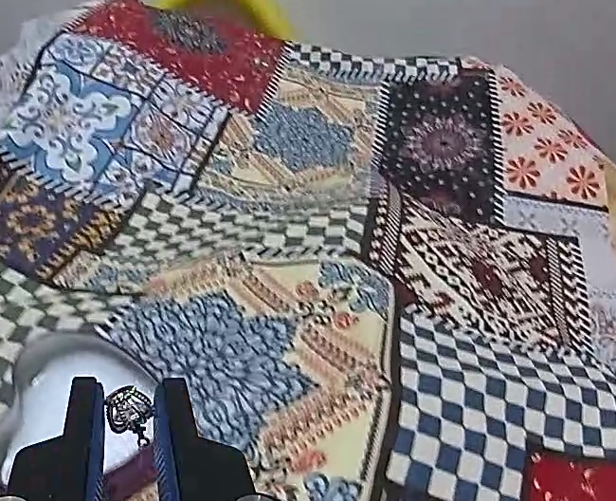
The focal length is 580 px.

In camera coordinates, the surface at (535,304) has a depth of 0.49 m.
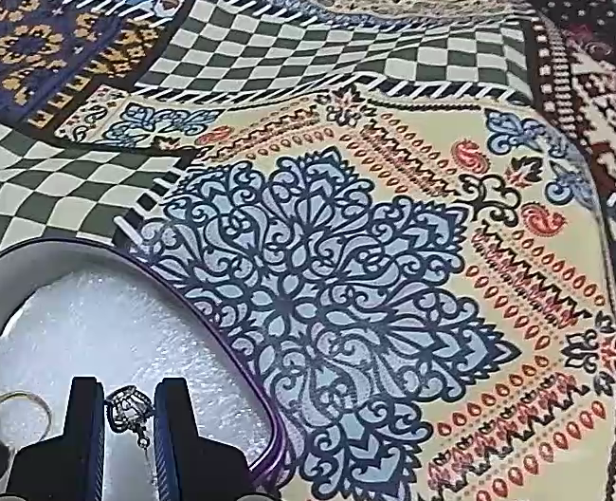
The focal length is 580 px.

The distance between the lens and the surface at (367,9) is 0.36 m.
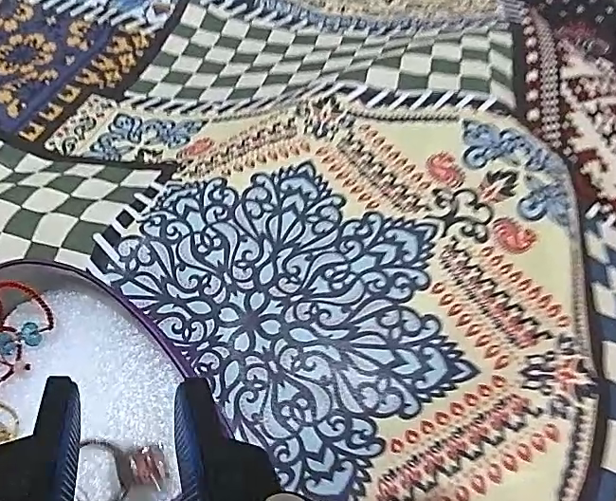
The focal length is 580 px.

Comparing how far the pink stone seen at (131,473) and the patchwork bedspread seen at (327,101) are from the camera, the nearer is the pink stone.
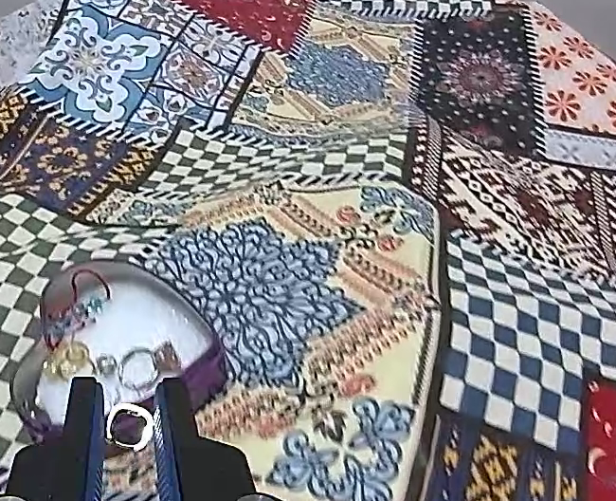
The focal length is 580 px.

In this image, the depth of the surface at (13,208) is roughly 0.37 m.
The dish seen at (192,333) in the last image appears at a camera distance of 0.26 m.
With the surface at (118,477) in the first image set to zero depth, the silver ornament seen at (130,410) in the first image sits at -0.13 m.
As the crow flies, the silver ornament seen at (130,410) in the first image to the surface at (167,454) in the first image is 0.03 m.
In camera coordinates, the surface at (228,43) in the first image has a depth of 0.74 m.
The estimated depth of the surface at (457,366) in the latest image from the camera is 0.26 m.
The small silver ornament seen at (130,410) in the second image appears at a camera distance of 0.14 m.
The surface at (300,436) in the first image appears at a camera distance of 0.28 m.
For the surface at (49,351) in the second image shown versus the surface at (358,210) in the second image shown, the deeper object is the surface at (358,210) in the second image shown.
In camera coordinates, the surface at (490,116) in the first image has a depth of 0.68 m.
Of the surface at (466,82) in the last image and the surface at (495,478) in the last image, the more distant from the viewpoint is the surface at (466,82) in the last image.
